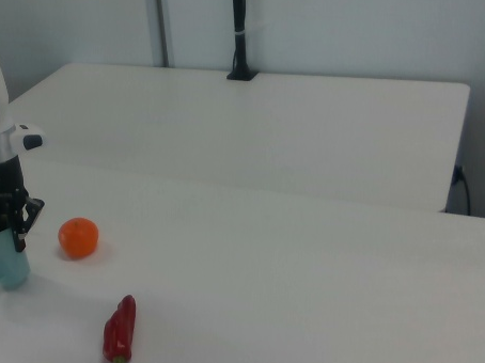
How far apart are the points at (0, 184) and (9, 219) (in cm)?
7.6
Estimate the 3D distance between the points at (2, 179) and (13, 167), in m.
0.027
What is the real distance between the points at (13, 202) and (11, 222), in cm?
3.8
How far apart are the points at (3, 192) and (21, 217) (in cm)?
7.9
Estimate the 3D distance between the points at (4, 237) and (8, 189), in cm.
11.5
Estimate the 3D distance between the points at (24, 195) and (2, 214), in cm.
5.3
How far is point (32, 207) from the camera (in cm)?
106.6
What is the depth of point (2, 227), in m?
1.106
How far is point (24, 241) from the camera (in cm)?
112.1
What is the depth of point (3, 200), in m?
1.076
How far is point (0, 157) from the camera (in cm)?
101.1
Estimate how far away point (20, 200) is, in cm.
106.6
